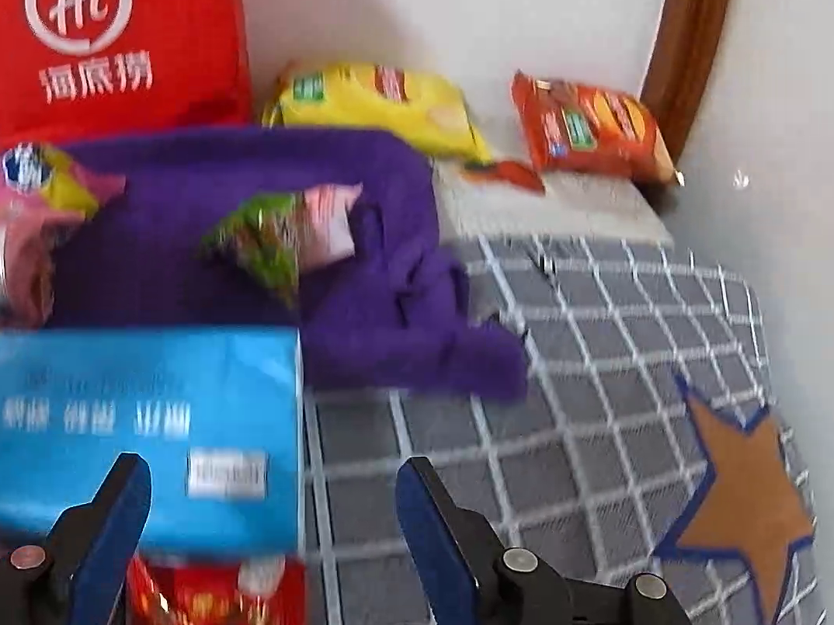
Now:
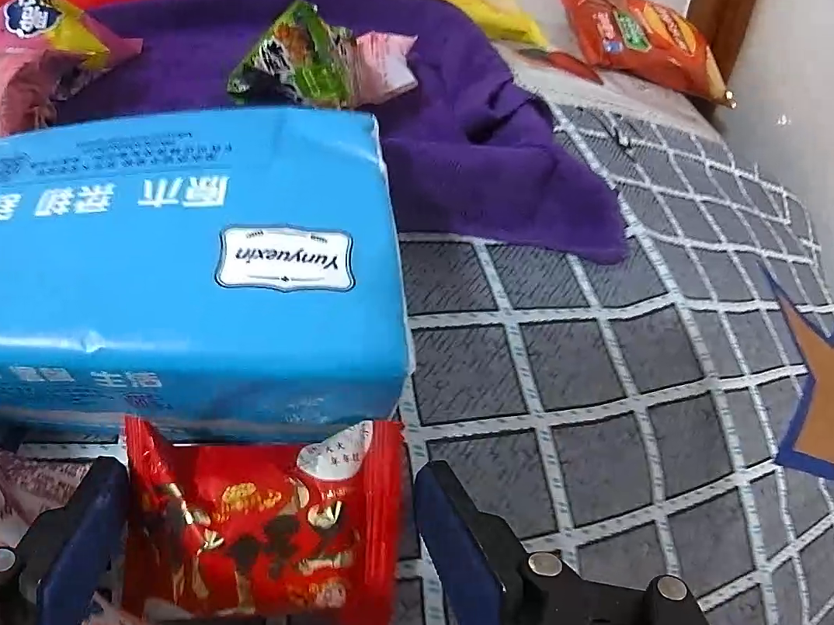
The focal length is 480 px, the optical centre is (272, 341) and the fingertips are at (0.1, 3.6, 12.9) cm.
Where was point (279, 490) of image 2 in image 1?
[227, 597]
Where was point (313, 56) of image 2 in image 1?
[261, 250]
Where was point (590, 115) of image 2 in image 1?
[518, 246]
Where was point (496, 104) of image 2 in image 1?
[415, 279]
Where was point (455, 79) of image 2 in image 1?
[392, 229]
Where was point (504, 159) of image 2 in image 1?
[408, 343]
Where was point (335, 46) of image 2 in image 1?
[280, 237]
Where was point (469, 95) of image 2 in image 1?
[399, 259]
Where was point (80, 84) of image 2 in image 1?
[73, 230]
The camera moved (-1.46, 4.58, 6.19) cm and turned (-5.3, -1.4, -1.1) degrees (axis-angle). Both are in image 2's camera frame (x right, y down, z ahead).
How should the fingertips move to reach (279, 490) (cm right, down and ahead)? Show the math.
Match in image 1: (227, 597)
Lens distortion: too large to triangulate
Estimated depth ≈ 9.7 cm
Right of the camera = (x − centre x) × depth ÷ focal length = (279 − 272) × 9.7 ÷ 480 = 0.1 cm
Down from the camera = (y − centre y) × depth ÷ focal length = (490 − 341) × 9.7 ÷ 480 = 3.0 cm
Offset = (right, down, depth) − fingertips = (0.1, 3.0, 9.7) − (0.1, 3.6, 12.9) = (0.0, -0.6, -3.2) cm
If I closed now, would that point be between the fingertips? maybe
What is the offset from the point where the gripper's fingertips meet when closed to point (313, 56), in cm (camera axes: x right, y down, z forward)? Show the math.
Match in image 1: (261, 250)
Lens distortion: too large to triangulate
Estimated depth ≈ 16.3 cm
Right of the camera ≈ 1.6 cm
Down from the camera ≈ -11.1 cm
Offset = (right, down, depth) − fingertips = (1.6, -11.1, 16.3) − (0.1, 3.6, 12.9) = (1.5, -14.7, 3.4) cm
If I closed now, would that point be between the fingertips? no
